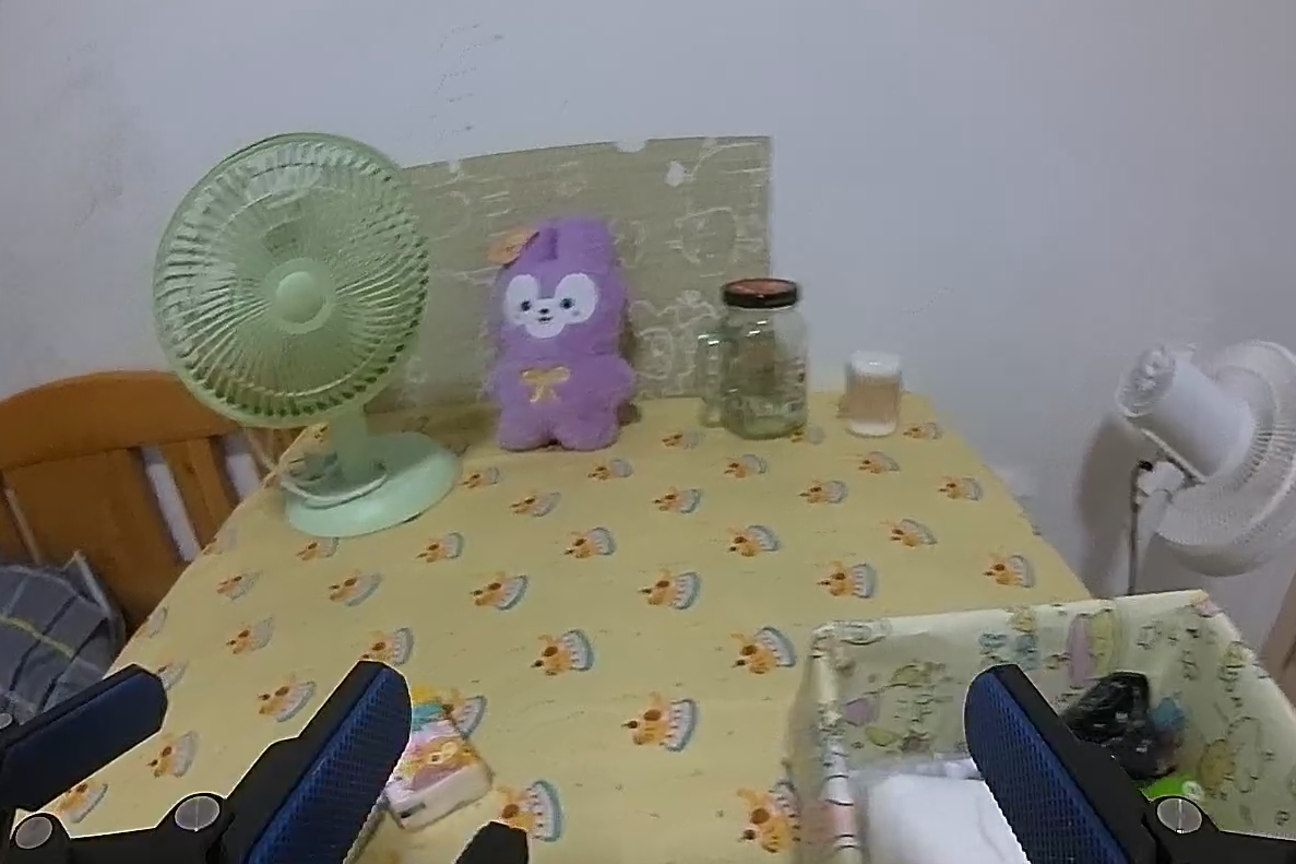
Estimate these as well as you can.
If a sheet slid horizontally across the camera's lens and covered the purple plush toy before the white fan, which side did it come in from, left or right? left
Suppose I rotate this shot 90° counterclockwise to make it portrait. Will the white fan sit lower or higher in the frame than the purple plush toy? higher
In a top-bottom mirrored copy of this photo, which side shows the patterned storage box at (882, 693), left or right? right
